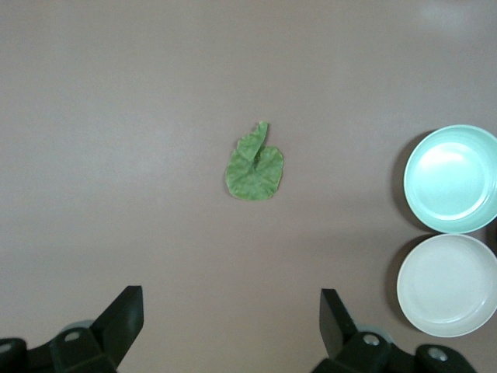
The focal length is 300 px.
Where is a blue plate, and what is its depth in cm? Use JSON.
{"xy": [451, 169], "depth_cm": 56.2}
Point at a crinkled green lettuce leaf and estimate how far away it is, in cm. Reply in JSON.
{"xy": [254, 170], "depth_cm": 56.3}
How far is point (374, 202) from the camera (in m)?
0.572
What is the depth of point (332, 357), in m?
0.122
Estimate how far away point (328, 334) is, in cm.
13.3
